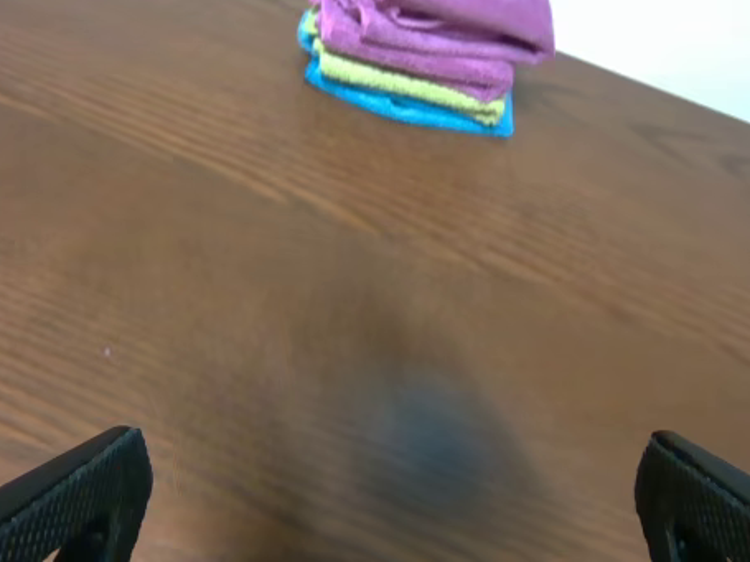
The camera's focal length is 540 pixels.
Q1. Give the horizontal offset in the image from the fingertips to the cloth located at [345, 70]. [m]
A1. 0.032 m to the left

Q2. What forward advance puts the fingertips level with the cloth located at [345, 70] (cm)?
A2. 35.1 cm

